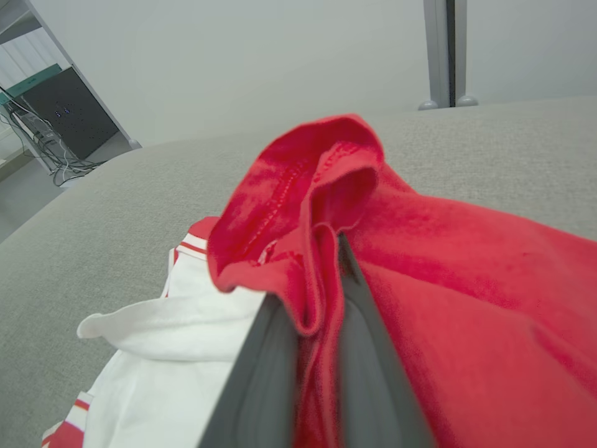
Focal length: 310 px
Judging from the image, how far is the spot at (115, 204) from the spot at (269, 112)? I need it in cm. 48.5 centimetres.
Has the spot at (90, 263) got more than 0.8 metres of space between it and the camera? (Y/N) N.
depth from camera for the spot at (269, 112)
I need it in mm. 774 millimetres.
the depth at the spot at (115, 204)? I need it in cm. 39.4 centimetres.
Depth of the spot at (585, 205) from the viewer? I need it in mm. 171 millimetres.
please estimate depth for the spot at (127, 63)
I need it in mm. 864 millimetres.
